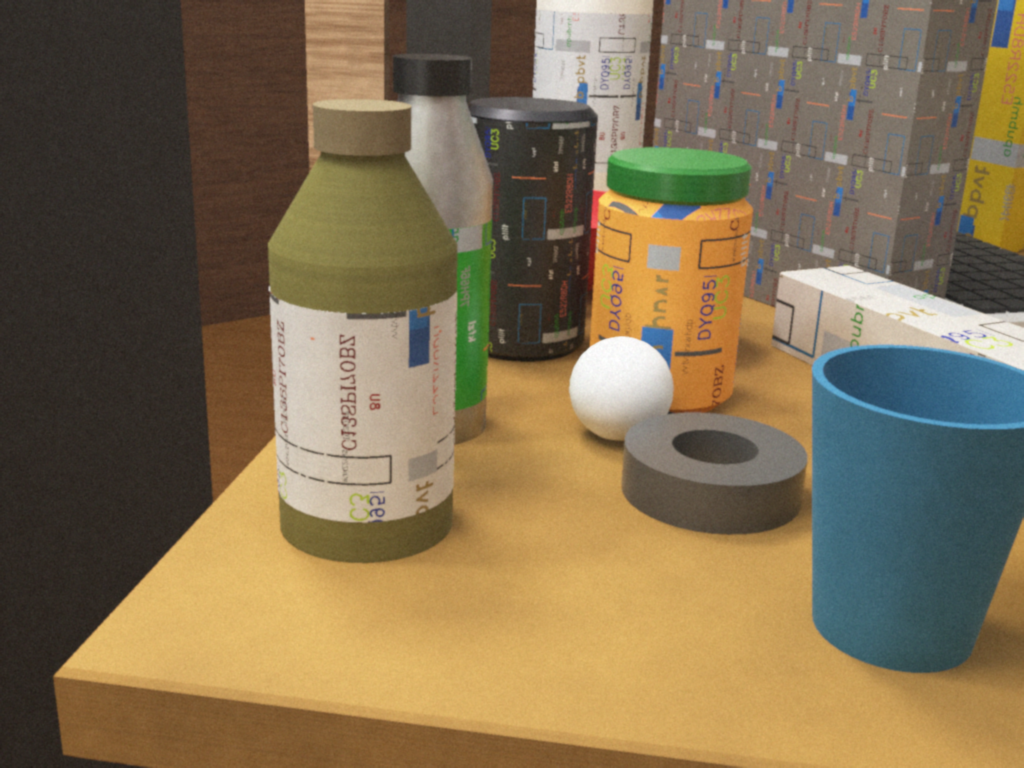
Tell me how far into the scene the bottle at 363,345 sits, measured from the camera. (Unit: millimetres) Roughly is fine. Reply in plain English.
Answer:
From the look of it, the bottle at 363,345 is 337 mm from the camera.
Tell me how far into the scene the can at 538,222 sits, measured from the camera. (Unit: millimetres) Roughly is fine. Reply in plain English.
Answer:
From the look of it, the can at 538,222 is 526 mm from the camera.
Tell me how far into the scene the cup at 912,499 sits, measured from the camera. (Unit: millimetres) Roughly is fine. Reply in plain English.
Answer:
From the look of it, the cup at 912,499 is 292 mm from the camera.
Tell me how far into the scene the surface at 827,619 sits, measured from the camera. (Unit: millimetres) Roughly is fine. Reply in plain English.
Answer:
From the look of it, the surface at 827,619 is 327 mm from the camera.
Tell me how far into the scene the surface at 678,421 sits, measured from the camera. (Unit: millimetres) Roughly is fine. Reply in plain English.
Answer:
From the look of it, the surface at 678,421 is 437 mm from the camera.
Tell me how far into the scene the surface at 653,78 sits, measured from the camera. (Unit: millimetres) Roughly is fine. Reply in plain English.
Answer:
From the look of it, the surface at 653,78 is 4458 mm from the camera.
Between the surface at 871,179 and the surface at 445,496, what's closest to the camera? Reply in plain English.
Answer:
Measured from the camera, the closer of the surface at 871,179 and the surface at 445,496 is the surface at 445,496.
